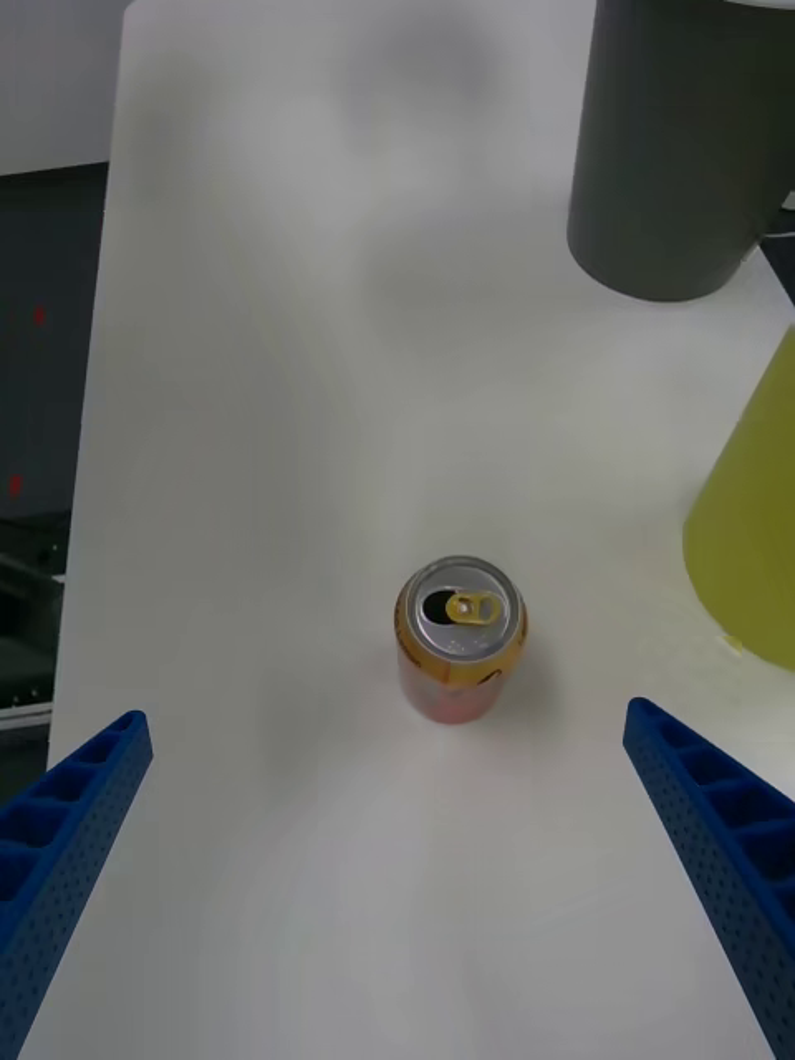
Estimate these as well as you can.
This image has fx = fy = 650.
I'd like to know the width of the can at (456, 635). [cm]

Approx. 6.0 centimeters.

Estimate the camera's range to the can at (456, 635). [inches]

Approx. 12.0 inches.

